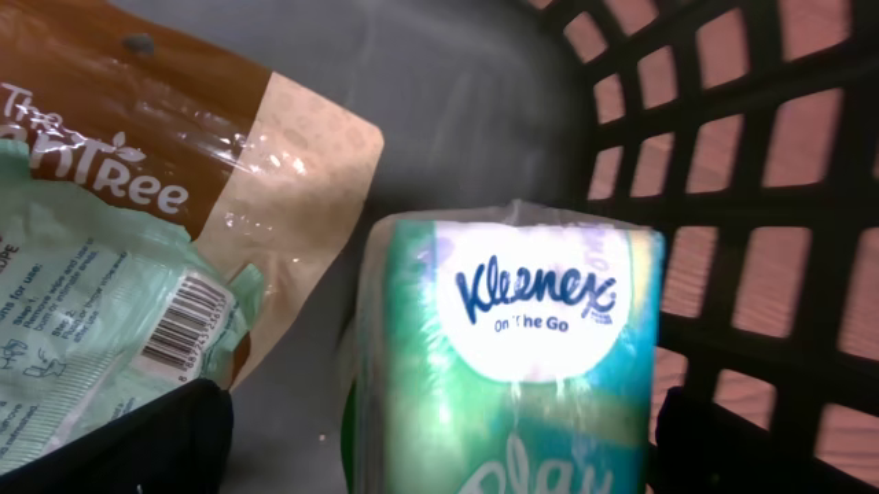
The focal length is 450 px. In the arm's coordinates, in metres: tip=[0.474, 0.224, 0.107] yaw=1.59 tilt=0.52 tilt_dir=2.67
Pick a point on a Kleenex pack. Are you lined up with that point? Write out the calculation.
Kleenex pack: pixel (508, 303)
Going straight down, the gripper lands at: (436, 406)
Gap right in the image ≈ 0.002 m
Gap up in the image ≈ 0.026 m
Image right, in the arm's axes = (cos(yaw), sin(yaw)) = (cos(1.59), sin(1.59)) = (-0.019, 1.000)
Image up, in the arm's axes = (-sin(yaw), cos(yaw)) = (-1.000, -0.019)
Move = gap right × image right + gap up × image up = 0.002 × (-0.019, 1.000) + 0.026 × (-1.000, -0.019) = (-0.026, 0.002) m
Target = tip + move = (0.474, 0.224) + (-0.026, 0.002) = (0.448, 0.226) m
Distance to move = √((-0.026)² + 0.002²) = 0.026 m
Lined up (within 0.02 m)? 0.026 ≥ 0.02, so no
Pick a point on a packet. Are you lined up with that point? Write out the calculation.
Packet: pixel (127, 323)
Going straight down, the gripper lands at: (436, 406)
Gap right in the image ≈ -0.073 m
Gap up in the image ≈ 0.013 m
Image right, in the arm's axes = (cos(yaw), sin(yaw)) = (cos(1.59), sin(1.59)) = (-0.019, 1.000)
Image up, in the arm's axes = (-sin(yaw), cos(yaw)) = (-1.000, -0.019)
Move = gap right × image right + gap up × image up = -0.073 × (-0.019, 1.000) + 0.013 × (-1.000, -0.019) = (-0.012, -0.073) m
Target = tip + move = (0.474, 0.224) + (-0.012, -0.073) = (0.462, 0.151) m
Distance to move = √((-0.012)² + (-0.073)²) = 0.074 m
Lined up (within 0.02 m)? 0.074 ≥ 0.02, so no
